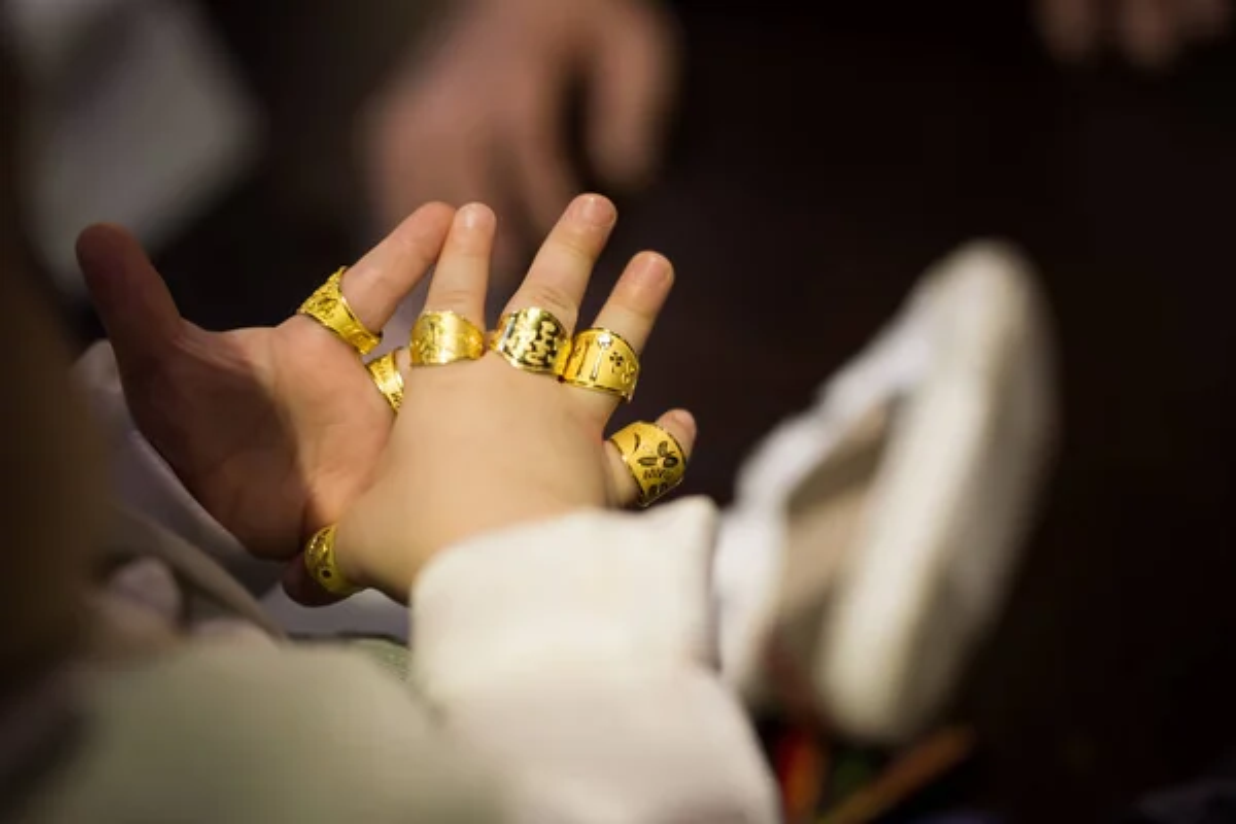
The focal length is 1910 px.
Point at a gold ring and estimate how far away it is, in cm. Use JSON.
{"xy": [338, 314], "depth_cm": 38.5}
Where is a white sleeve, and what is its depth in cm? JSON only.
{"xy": [157, 476], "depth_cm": 37.3}
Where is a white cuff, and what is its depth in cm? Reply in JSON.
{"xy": [567, 598], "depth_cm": 37.0}
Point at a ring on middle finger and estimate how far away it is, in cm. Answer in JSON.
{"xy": [532, 340], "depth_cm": 39.4}
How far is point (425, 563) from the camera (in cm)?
37.9
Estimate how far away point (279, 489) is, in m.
0.390
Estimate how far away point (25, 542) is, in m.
0.301
